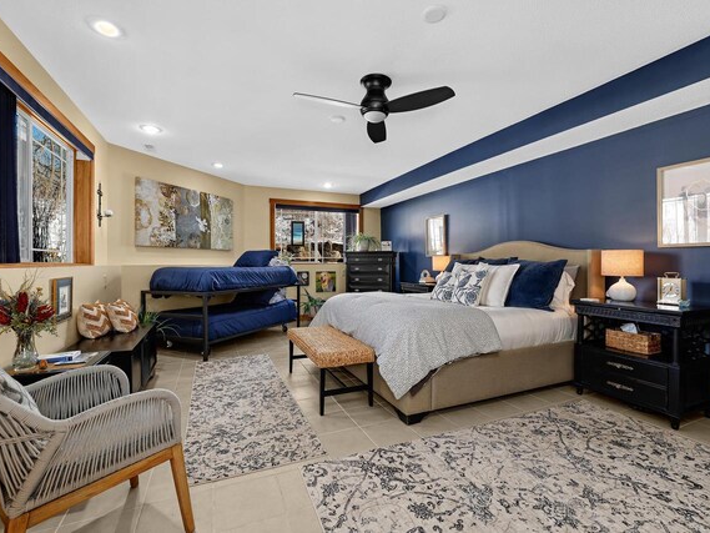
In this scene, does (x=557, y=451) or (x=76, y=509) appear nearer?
(x=76, y=509)

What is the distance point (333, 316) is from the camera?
3740mm

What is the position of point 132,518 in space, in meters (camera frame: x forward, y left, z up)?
(1.68, 1.02, -1.16)

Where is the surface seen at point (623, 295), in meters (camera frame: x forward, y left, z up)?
(3.00, -2.26, -0.24)

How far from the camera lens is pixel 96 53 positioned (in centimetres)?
259

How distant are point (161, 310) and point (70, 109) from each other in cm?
256

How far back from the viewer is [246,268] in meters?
4.98

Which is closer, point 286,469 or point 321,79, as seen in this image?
point 286,469

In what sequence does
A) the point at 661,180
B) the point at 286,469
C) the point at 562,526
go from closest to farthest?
the point at 562,526 → the point at 286,469 → the point at 661,180

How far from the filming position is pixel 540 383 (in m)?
3.14

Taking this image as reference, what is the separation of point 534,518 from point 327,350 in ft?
5.29

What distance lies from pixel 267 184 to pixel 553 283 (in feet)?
17.0

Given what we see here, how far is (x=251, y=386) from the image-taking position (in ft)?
11.2

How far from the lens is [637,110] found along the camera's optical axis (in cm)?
282

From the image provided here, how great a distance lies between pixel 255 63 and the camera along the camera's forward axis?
8.85ft

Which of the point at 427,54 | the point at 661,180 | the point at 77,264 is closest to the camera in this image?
the point at 427,54

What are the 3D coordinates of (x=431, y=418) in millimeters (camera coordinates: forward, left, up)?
(2709, -576, -1149)

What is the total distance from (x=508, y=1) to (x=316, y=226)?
5904 mm

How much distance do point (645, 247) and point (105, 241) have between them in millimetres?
5749

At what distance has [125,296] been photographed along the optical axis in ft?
15.0

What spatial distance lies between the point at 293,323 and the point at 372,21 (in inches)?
212

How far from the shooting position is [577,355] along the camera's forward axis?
318cm

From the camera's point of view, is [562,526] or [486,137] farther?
[486,137]
